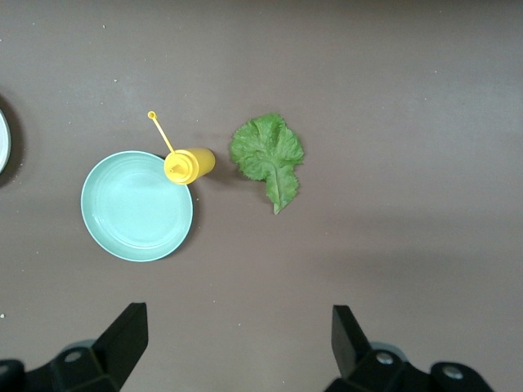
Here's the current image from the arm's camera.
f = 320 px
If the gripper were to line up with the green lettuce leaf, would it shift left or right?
Right
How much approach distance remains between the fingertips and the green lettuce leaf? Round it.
About 39 cm
